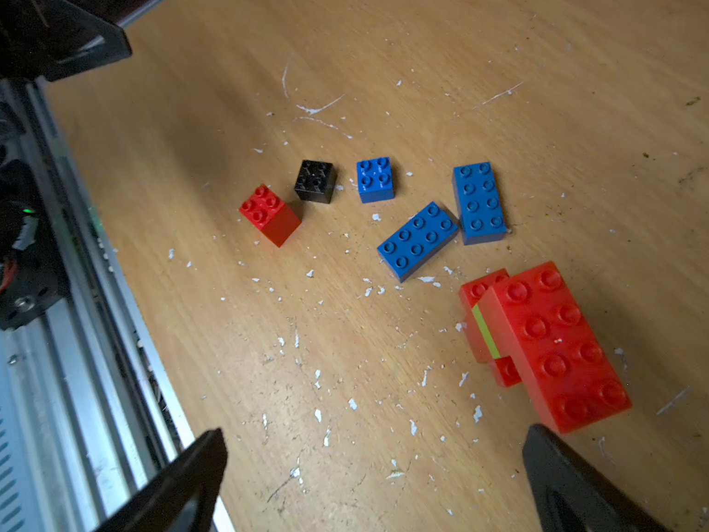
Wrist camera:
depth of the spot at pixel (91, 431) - 0.286m
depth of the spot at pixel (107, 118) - 0.408m
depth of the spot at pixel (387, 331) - 0.259m
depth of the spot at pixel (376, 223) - 0.289m
